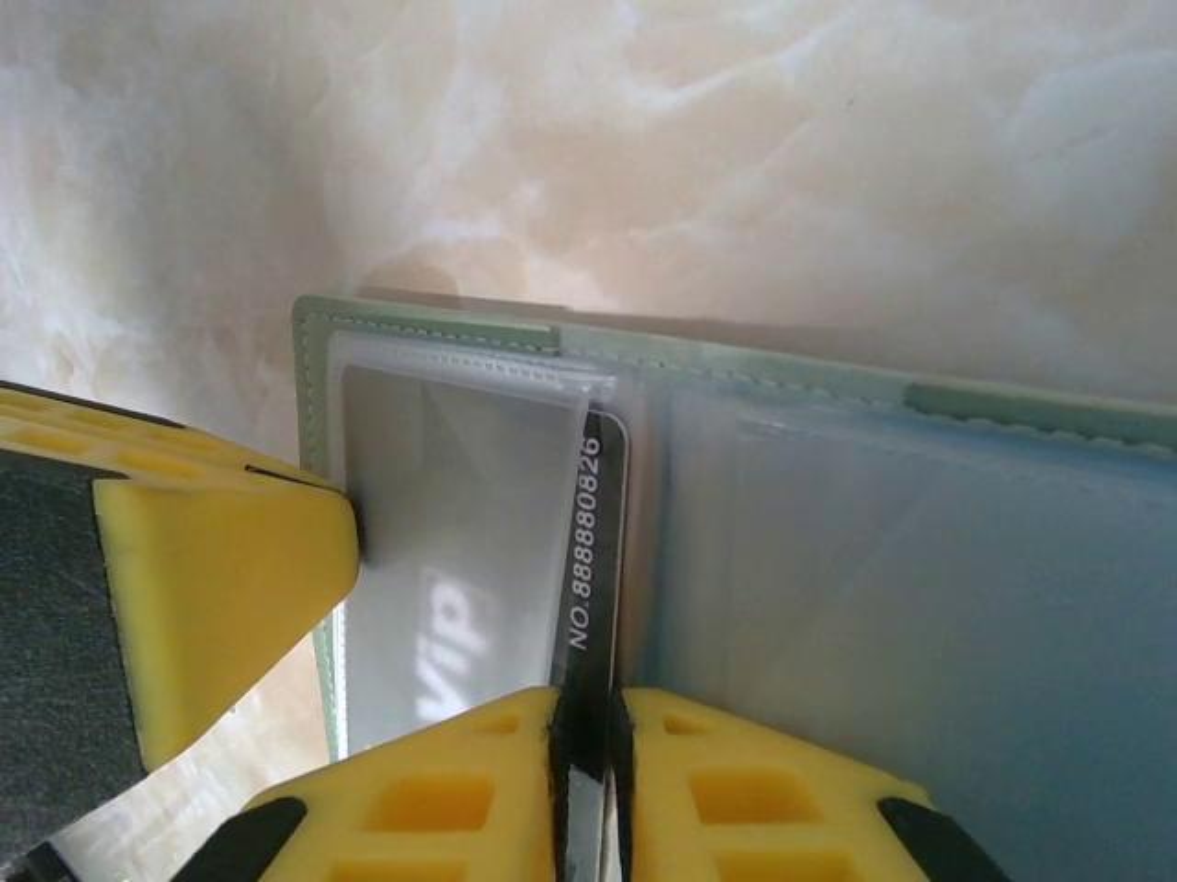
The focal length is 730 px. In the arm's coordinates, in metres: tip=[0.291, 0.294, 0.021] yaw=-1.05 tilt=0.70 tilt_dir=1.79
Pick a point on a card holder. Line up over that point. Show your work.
Card holder: pixel (444, 335)
Going straight down, the gripper lands at: (593, 722)
Error right in the image ≈ -0.033 m
Error up in the image ≈ 0.047 m
Image right, in the arm's axes = (cos(yaw), sin(yaw)) = (cos(-1.05), sin(-1.05)) = (0.498, -0.867)
Image up, in the arm's axes = (-sin(yaw), cos(yaw)) = (0.867, 0.498)
Move = error right × image right + error up × image up = -0.033 × (0.498, -0.867) + 0.047 × (0.867, 0.498) = (0.024, 0.052) m
Goal = tip + move = (0.291, 0.294) + (0.024, 0.052) = (0.315, 0.346) m
Length of the move = √(0.024² + 0.052²) = 0.057 m
Lined up to begin with (within 0.02 m)? 0.057 ≥ 0.02, so no
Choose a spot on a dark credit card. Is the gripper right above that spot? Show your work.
Dark credit card: pixel (602, 533)
Going straight down, the gripper lands at: (593, 722)
Error right in the image ≈ 0.000 m
Error up in the image ≈ 0.026 m
Image right, in the arm's axes = (cos(yaw), sin(yaw)) = (cos(-1.05), sin(-1.05)) = (0.498, -0.867)
Image up, in the arm's axes = (-sin(yaw), cos(yaw)) = (0.867, 0.498)
Move = error right × image right + error up × image up = 0.000 × (0.498, -0.867) + 0.026 × (0.867, 0.498) = (0.023, 0.013) m
Goal = tip + move = (0.291, 0.294) + (0.023, 0.013) = (0.314, 0.307) m
Length of the move = √(0.023² + 0.013²) = 0.026 m
Lined up (within 0.02 m)? 0.026 ≥ 0.02, so no
